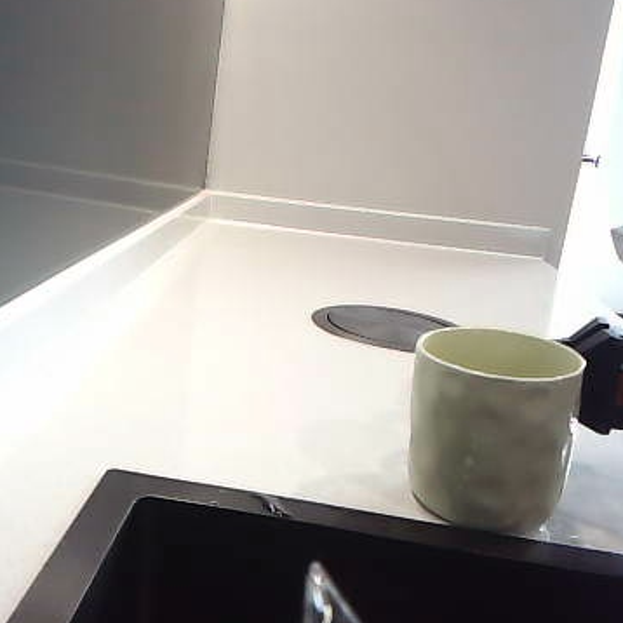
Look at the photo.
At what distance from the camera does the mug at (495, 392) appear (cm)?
41.9
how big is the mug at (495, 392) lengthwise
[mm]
122
